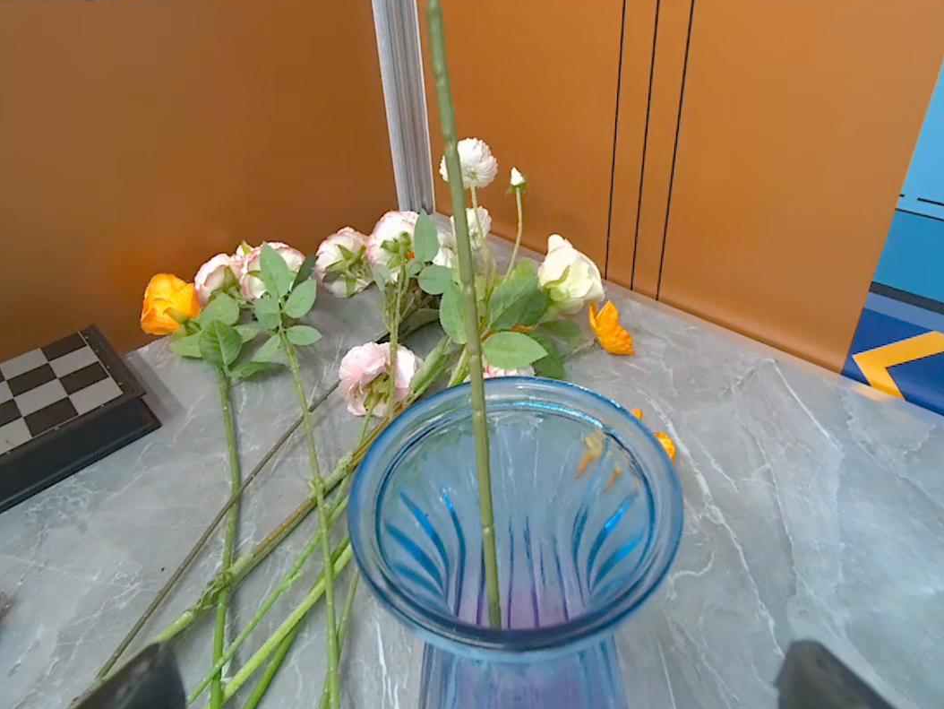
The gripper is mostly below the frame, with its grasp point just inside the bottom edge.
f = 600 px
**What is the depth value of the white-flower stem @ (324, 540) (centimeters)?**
41.8 cm

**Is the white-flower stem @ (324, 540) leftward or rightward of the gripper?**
left

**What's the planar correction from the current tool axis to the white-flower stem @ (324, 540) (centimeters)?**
left 10.3 cm, down 22.4 cm

